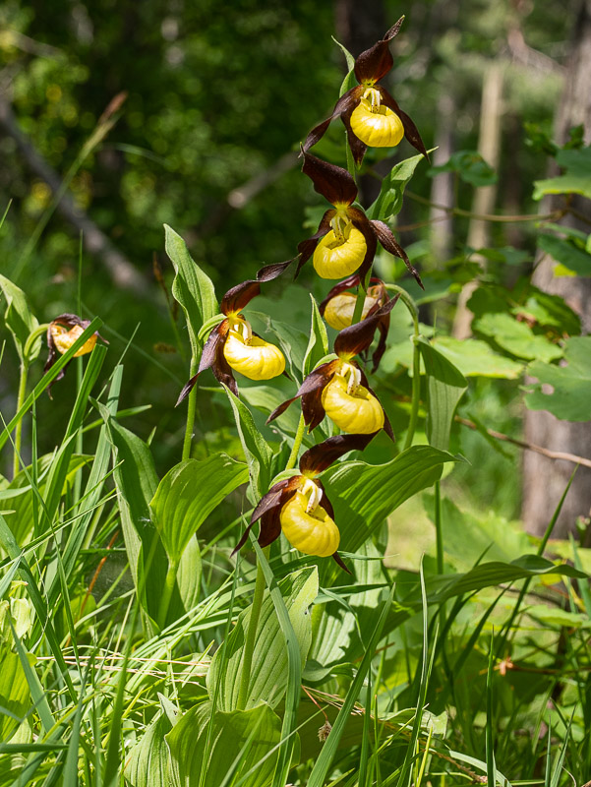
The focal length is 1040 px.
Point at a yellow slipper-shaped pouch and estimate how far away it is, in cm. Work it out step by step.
Pixel: (352, 407)
Opposite edges: (325, 388), (381, 428)
Span in pixels = √((381 - 325)² + (428 - 388)²) = 69 px
True span ≈ 3.0 cm
Distance = focal length × true span / span in pixels = 1040 × 3.0 / 69 = 45.2 cm
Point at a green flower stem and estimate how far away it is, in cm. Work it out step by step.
Pixel: (415, 361)
Opposite edges: (405, 290), (411, 444)
Span in pixels = √((411 - 405)² + (444 - 290)²) = 154 px
True span ≈ 8.3 cm
Distance = focal length × true span / span in pixels = 1040 × 8.3 / 154 = 56.1 cm
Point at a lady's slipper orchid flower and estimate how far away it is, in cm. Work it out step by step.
Pixel: (371, 107)
Opposite edges: (359, 162), (402, 17)
Span in pixels = √((402 - 359)² + (162 - 17)²) = 151 px
True span ≈ 7.3 cm
Distance = focal length × true span / span in pixels = 1040 × 7.3 / 151 = 50.3 cm
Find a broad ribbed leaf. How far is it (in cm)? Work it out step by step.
Pixel: (265, 646)
Opposite edges: (222, 709), (316, 569)
Span in pixels = √((316 - 222)² + (709 - 569)²) = 169 px
True span ≈ 8.0 cm
Distance = focal length × true span / span in pixels = 1040 × 8.0 / 169 = 49.2 cm
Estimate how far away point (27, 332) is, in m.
0.610
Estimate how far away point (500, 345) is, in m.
0.807
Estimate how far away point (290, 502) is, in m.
0.455
